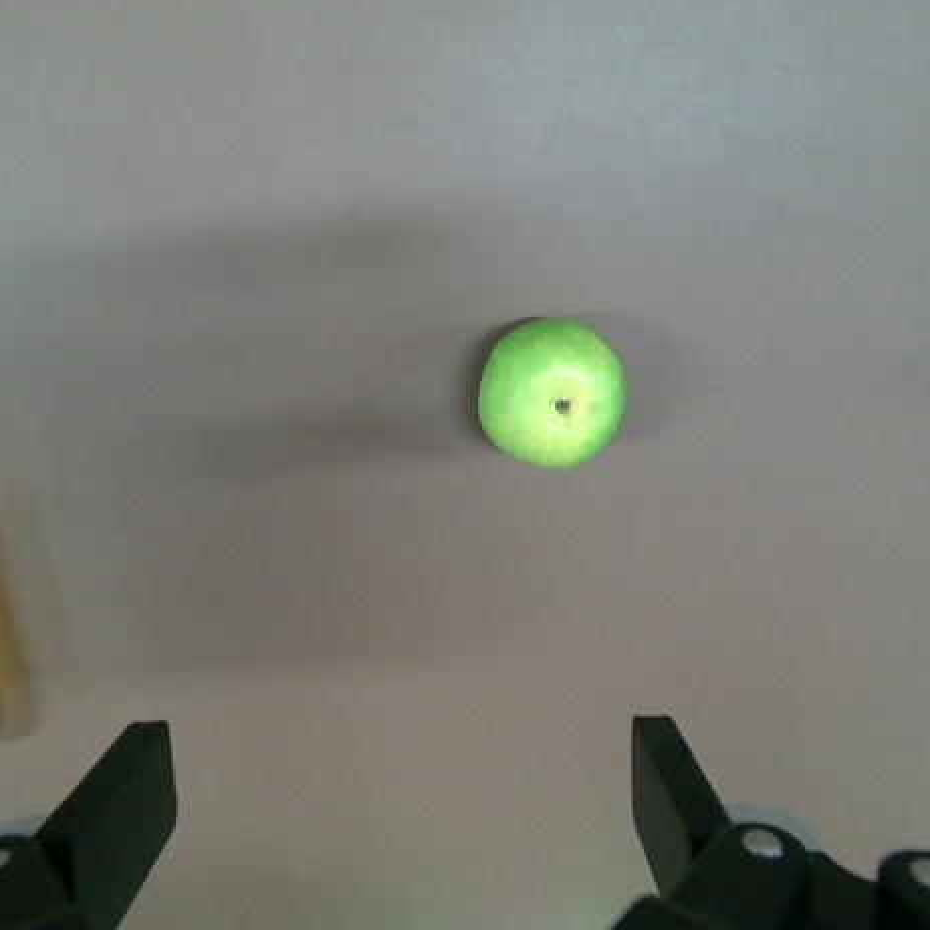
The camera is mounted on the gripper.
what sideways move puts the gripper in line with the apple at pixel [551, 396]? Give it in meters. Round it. Right by 0.06 meters.
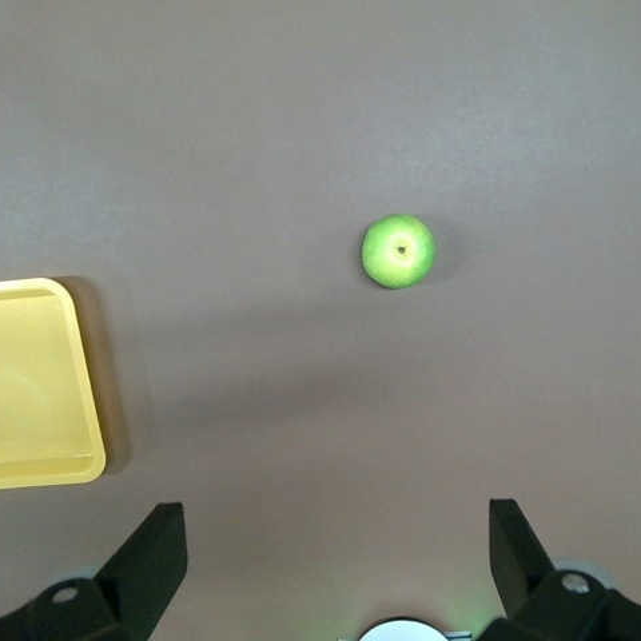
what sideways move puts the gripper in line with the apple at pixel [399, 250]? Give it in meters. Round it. Right by 0.04 meters.
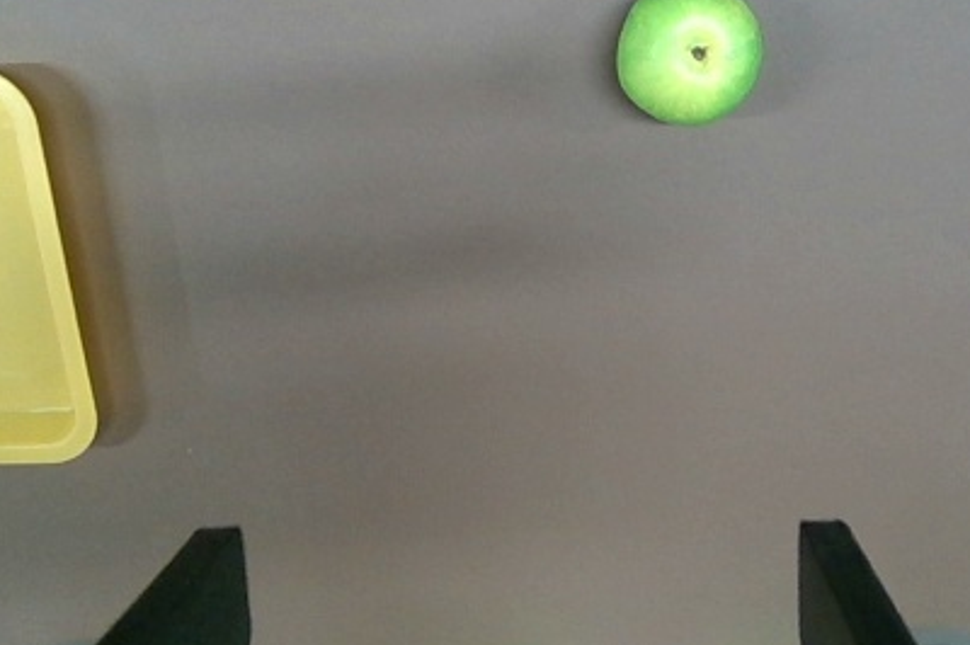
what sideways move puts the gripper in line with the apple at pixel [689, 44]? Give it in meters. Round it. Right by 0.07 meters.
